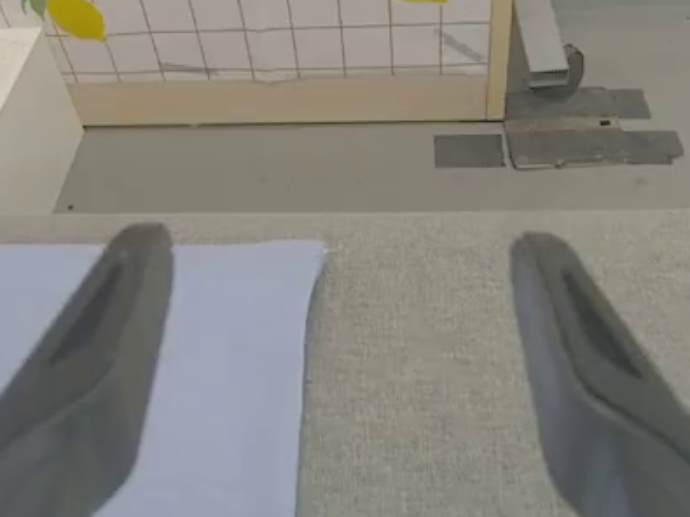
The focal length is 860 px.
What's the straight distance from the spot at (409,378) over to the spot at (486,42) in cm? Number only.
53.3
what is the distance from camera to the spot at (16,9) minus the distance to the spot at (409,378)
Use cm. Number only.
47.2
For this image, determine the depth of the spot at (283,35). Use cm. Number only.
78.2
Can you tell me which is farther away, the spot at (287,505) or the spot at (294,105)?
spot at (294,105)
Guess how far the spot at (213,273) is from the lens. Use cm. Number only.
34.0
